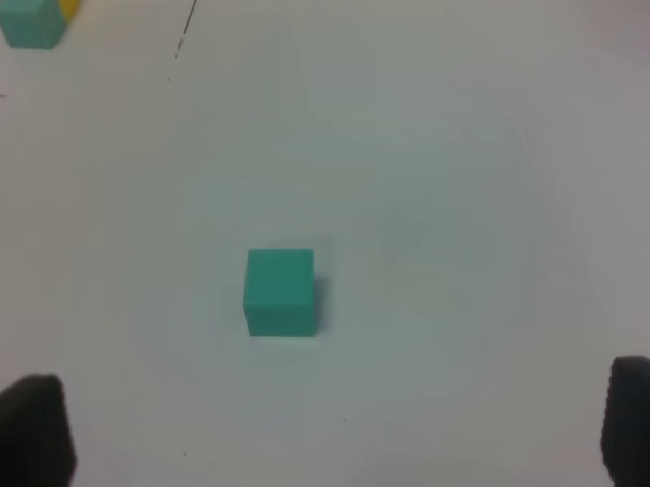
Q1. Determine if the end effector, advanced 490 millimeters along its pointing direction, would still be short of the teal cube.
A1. Nope.

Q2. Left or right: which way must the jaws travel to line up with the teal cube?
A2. Left.

